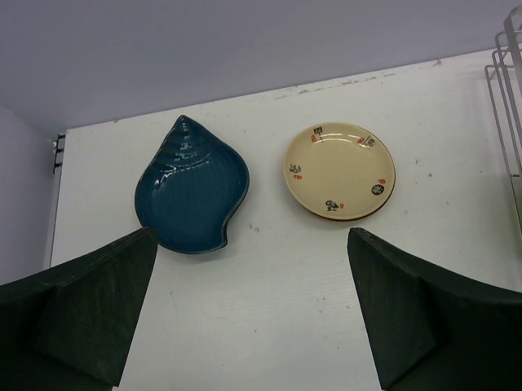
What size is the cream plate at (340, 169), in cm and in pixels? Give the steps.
Actual size ≈ 15.3 cm
Edge pixels: (283, 171), (395, 171)
Size in pixels = 395 - 283 = 112 px
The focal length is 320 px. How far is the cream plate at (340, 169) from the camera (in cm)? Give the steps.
Distance from the camera = focal length · actual size / size in pixels = 320 · 15.3 / 112 = 43.7 cm
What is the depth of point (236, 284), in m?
0.422
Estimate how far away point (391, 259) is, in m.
0.101
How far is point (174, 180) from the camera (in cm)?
44.9
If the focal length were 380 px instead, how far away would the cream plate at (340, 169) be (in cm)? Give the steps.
Distance from the camera = focal length · actual size / size in pixels = 380 · 15.3 / 112 = 51.9 cm
